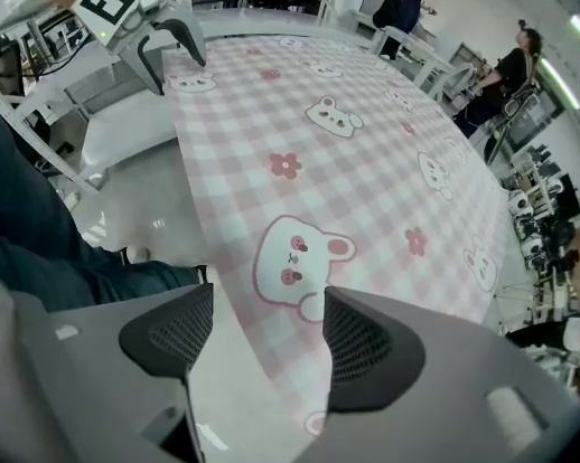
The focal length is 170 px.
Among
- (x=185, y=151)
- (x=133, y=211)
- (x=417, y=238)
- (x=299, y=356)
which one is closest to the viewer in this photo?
(x=299, y=356)

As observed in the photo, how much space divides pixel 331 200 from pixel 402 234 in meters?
0.089

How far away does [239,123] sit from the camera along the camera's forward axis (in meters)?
0.168

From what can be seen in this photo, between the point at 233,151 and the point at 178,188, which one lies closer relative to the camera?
the point at 233,151

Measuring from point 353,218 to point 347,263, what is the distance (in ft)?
0.145

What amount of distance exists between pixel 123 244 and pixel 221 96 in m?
0.941

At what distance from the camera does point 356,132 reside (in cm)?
20.5

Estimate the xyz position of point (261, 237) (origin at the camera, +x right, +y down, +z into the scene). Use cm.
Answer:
(-2.3, 0.5, 13.8)

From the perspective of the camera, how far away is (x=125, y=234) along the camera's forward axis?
2.193ft

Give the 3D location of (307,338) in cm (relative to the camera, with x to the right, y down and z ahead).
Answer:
(1.4, 8.2, 12.3)

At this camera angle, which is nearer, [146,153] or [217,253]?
[217,253]

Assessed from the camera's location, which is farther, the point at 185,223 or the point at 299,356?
the point at 185,223

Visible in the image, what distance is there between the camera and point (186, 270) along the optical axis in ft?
1.987

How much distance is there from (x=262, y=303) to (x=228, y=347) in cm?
74.6

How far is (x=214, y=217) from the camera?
0.133m

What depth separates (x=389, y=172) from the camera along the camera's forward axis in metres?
0.194

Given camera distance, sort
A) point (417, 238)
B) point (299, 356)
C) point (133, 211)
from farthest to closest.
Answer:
point (133, 211), point (417, 238), point (299, 356)

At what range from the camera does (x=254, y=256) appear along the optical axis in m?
0.132

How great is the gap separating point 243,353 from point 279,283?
757 mm

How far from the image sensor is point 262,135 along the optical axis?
17.0cm

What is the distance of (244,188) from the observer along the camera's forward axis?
14.7cm

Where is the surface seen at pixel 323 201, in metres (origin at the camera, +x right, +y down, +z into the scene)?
(0.032, -0.028, 0.161)

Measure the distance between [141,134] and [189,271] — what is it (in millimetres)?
789
